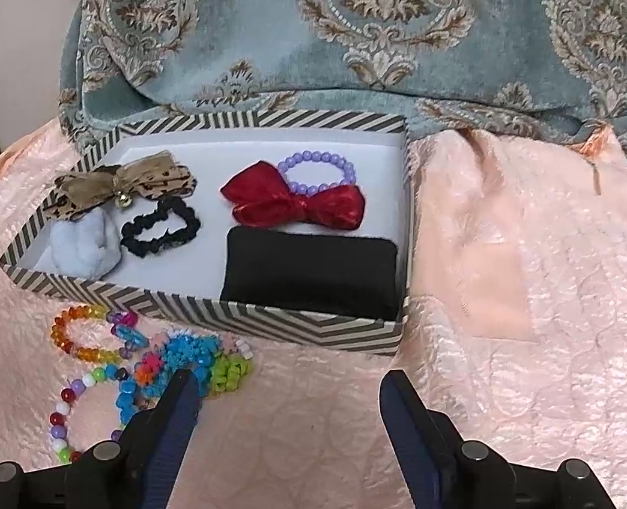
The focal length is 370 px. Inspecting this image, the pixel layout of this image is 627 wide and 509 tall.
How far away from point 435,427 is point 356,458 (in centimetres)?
9.8

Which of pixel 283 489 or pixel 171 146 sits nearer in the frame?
pixel 283 489

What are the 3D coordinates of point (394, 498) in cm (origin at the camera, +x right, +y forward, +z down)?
(3.9, 13.8, 10.9)

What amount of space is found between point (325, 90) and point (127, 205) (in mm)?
254

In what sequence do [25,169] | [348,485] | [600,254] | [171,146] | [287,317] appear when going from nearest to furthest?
[348,485]
[287,317]
[600,254]
[171,146]
[25,169]

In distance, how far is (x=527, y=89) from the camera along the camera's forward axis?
0.366 m

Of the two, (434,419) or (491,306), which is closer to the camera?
(434,419)

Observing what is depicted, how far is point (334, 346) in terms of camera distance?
203 mm

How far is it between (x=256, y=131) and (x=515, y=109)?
31.1cm

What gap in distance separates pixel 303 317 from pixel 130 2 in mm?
486

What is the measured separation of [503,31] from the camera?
1.056 ft

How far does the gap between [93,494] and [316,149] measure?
338 mm

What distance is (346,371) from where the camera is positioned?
197 millimetres

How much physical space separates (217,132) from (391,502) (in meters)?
0.364

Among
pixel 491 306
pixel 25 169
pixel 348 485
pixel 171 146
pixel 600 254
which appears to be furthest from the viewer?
pixel 25 169

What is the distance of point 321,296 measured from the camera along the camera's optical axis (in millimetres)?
206

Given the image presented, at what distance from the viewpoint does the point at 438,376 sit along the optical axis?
17.0cm

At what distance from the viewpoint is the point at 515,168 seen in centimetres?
30.7

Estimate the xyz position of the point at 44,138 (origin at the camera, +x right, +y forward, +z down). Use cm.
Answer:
(-43.0, 46.4, -20.0)

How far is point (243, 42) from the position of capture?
0.397 metres

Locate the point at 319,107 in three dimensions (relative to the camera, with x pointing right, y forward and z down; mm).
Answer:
(9, 395, -167)

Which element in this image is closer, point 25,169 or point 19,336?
point 19,336

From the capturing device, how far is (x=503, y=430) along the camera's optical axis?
16.1cm
